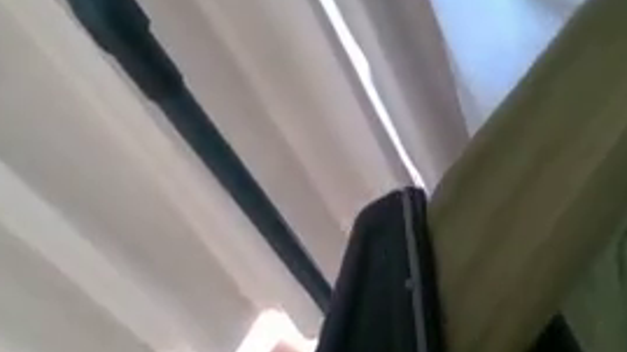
depth check: point (301,19) beyond point (113,299)? (Y/N)
Answer:
N
What distance is there between point (409,106) and point (301,19), in cm? Digits only.
Answer:
18.6
I want to know how far point (409,106) is from the camera. In cm, please. Digits only.
Answer:
87.8
How far apart, point to point, are point (12,173) and point (113,299), in cm? Digits only.
Answer:
25.6
Estimate how far point (182,334) lies from point (287,329) in the physical scene. In cm, please. Digits only.
Answer:
16.2
Checking: how far is point (12,173) from my camera right now, in cm? Digits only.
Answer:
80.1
